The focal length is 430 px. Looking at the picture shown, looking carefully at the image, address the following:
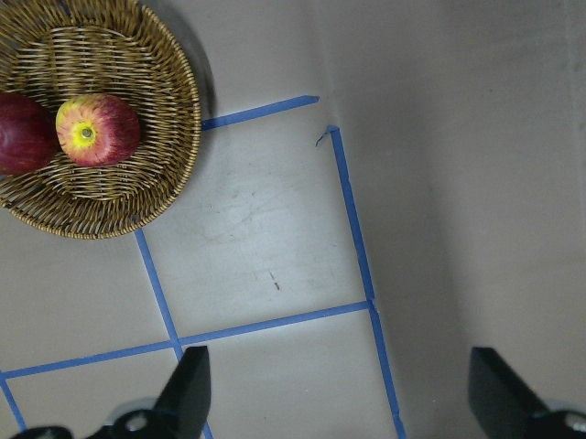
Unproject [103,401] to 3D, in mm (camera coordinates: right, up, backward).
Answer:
(-248, -230, -536)

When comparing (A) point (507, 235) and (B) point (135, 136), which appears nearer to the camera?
(B) point (135, 136)

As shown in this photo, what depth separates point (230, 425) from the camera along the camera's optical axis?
0.534 m

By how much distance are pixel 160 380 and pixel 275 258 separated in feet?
0.709

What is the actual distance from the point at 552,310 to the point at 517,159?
17.9 cm

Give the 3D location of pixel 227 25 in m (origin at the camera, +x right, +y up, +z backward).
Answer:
(-0.071, 0.189, -0.415)

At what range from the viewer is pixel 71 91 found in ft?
1.423

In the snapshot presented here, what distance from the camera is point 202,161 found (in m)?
0.452

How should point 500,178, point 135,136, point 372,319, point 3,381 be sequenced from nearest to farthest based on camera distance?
point 135,136 → point 500,178 → point 372,319 → point 3,381

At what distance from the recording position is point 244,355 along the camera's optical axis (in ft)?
1.665

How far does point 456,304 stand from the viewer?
48.0cm

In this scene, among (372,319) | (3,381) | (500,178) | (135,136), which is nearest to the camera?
(135,136)

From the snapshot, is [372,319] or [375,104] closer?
[375,104]

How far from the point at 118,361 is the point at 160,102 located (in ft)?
1.031

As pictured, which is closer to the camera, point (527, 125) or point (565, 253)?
point (527, 125)

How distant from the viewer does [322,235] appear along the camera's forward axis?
18.37 inches

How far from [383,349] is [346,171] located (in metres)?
0.213

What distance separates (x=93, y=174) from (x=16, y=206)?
3.19 inches

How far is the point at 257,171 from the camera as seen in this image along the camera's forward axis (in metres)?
0.452

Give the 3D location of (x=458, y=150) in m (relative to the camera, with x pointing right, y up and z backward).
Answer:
(0.161, 0.070, -0.438)

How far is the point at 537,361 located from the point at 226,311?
365 mm

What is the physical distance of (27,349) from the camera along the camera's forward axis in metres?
0.520

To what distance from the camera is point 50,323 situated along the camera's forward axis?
509 millimetres
